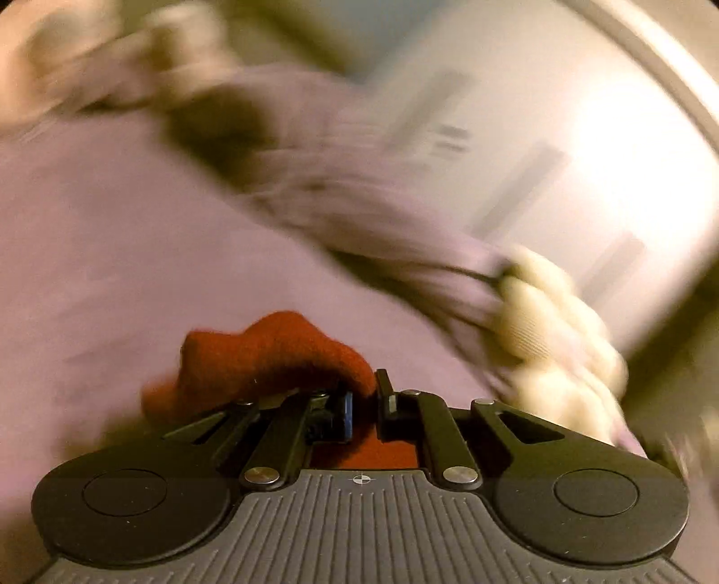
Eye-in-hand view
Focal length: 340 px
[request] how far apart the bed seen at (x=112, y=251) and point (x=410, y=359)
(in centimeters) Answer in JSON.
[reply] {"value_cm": 41.1}
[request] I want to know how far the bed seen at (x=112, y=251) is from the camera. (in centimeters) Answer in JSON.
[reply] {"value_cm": 25.2}
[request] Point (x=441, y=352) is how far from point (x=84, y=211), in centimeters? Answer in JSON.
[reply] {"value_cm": 56.8}
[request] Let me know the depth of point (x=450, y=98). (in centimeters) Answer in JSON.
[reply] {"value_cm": 192.0}
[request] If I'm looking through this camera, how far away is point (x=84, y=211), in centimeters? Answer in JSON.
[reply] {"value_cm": 25.2}
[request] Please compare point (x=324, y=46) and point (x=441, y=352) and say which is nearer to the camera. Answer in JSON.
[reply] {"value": "point (x=441, y=352)"}
